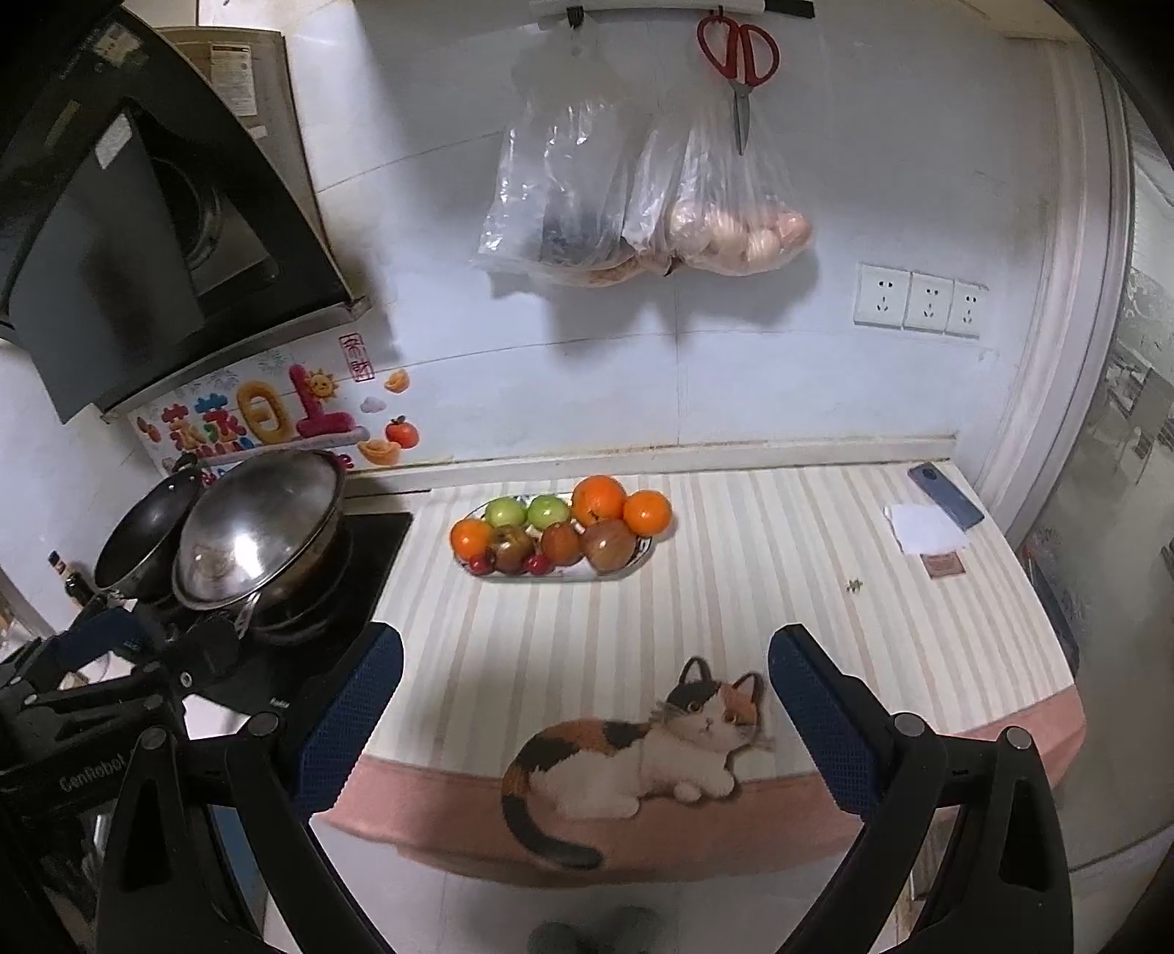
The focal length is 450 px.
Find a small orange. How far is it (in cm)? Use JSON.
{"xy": [646, 511], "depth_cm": 55.7}
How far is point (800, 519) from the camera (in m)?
0.602
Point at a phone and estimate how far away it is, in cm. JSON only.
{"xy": [939, 488], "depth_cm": 59.5}
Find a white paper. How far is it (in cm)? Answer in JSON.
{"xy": [923, 528], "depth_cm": 54.6}
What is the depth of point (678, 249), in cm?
41.5
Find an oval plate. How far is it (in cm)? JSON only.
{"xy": [564, 574], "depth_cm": 57.6}
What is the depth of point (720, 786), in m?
0.361
